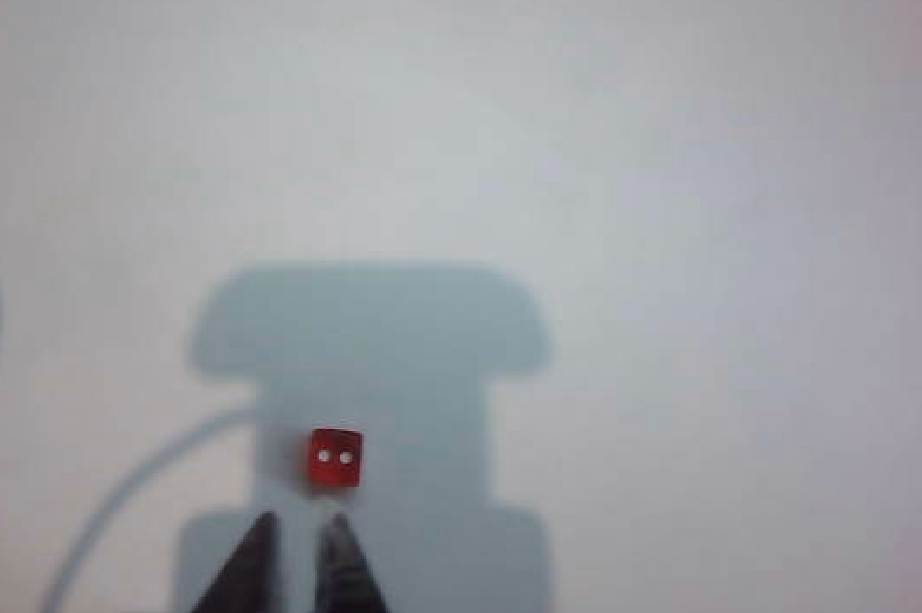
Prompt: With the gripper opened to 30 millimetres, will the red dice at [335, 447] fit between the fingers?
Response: yes

